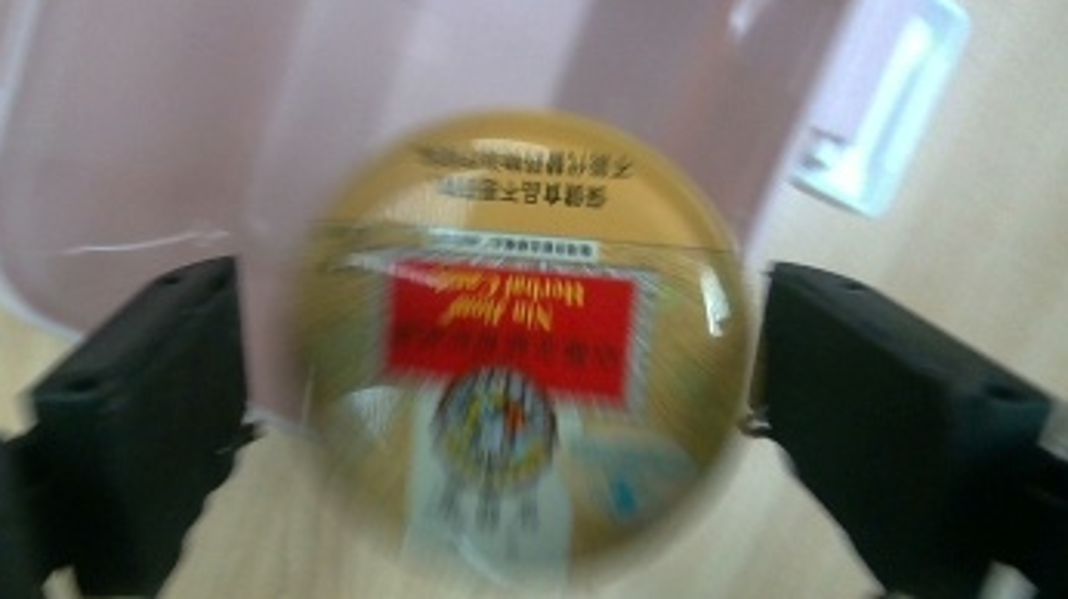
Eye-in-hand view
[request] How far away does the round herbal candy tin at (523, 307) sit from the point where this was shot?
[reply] 9 centimetres
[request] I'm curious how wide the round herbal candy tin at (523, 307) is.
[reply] 6 centimetres
